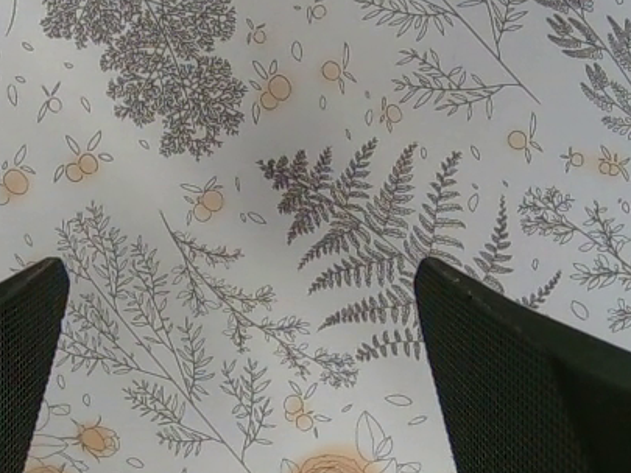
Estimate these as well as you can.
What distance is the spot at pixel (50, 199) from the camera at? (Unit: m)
0.277 metres.

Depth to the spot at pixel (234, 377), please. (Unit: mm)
296 millimetres.

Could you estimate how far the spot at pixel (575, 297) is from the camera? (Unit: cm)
29.5 centimetres.

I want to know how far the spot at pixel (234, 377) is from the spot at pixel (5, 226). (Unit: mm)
132 millimetres.

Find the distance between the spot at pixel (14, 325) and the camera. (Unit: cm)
11.2 centimetres.

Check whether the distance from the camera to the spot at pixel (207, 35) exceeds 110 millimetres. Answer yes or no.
Yes.

